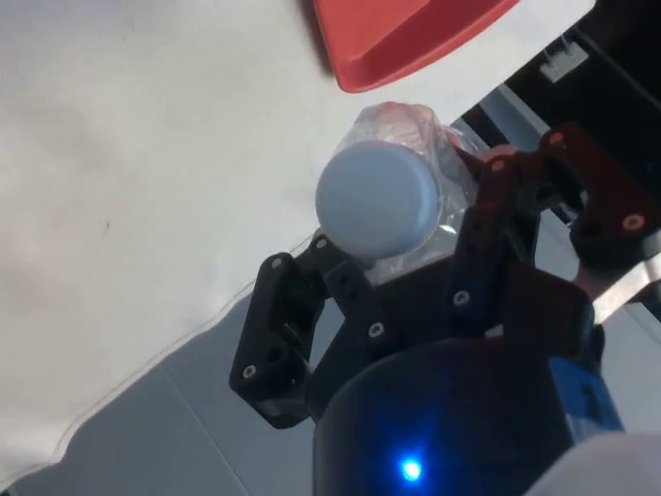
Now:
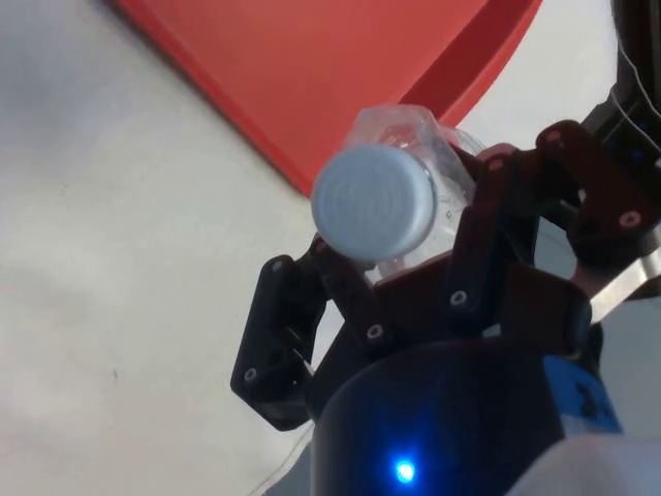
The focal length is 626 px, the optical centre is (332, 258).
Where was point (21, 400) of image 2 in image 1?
[17, 242]
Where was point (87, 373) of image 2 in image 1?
[85, 222]
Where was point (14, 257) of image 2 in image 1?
[59, 97]
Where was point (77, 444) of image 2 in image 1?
[54, 288]
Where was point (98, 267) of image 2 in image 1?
[131, 118]
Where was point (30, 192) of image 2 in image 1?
[96, 29]
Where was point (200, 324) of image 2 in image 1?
[197, 187]
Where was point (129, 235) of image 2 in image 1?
[170, 89]
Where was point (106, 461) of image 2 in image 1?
[73, 305]
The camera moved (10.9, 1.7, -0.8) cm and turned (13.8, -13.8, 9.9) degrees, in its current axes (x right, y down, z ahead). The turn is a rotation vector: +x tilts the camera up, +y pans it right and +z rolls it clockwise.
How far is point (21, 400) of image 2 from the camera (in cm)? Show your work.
Same point in image 1: (17, 242)
Lens distortion: small
Without the rotation = (17, 242) rotated by (-13.8, 13.8, -9.9) degrees = (196, 429)
Disparity in x = 196 - 21 = 175 px
Pixels from centre = 196 - 332 = -136 px
Depth = (focal length · move right - pixels from centre · move ahead) / disparity = (626 · 10.9 - (-136) · (-0.8)) / 175 = (6823.4 - 108.8) / 175 = 6714.6 / 175 = 38.4 cm
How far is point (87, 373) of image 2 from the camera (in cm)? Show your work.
Same point in image 1: (85, 222)
Lens distortion: small
Without the rotation = (85, 222) rotated by (-13.8, 13.8, -9.9) degrees = (254, 401)
Disparity in x = 254 - 87 = 167 px
Pixels from centre = 254 - 332 = -78 px
Depth = (focal length · move right - pixels from centre · move ahead) / disparity = (626 · 10.9 - (-78) · (-0.8)) / 167 = (6823.4 - 62.4) / 167 = 6761 / 167 = 40.5 cm
